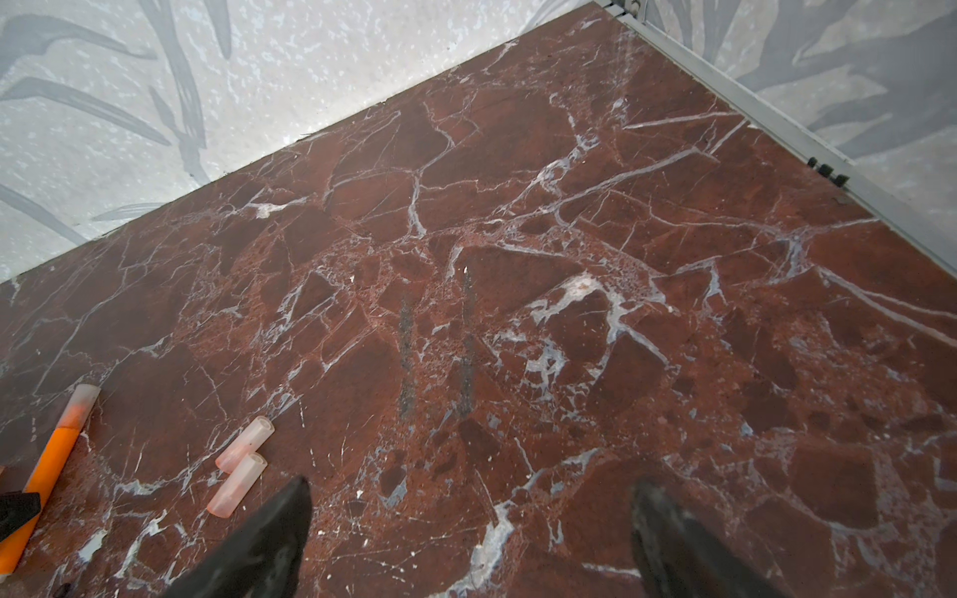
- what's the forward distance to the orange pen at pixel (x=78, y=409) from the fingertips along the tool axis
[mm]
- 167 millimetres
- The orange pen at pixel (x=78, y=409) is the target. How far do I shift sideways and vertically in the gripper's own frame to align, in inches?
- 13.4 inches left, 4.9 inches down
